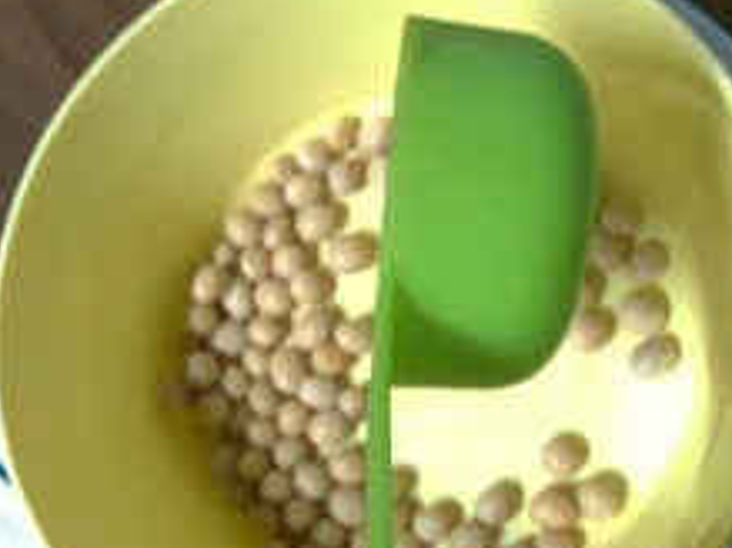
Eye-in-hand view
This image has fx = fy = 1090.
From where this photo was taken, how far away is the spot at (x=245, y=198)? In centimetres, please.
about 20.1 cm
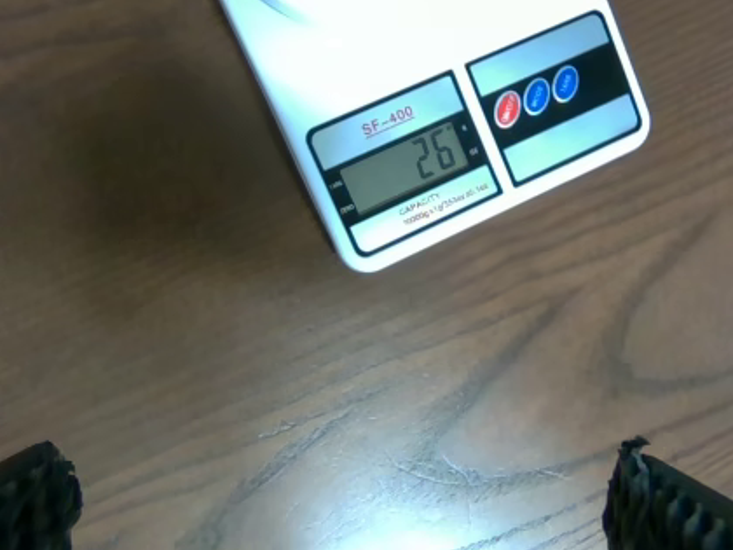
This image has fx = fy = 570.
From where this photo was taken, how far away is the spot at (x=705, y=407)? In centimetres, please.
about 26.4 cm
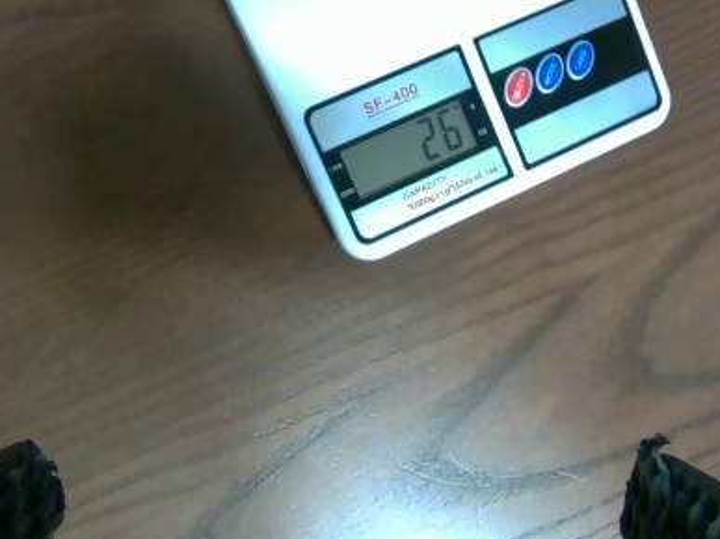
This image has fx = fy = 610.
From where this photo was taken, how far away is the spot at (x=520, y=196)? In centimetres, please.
about 25.6 cm
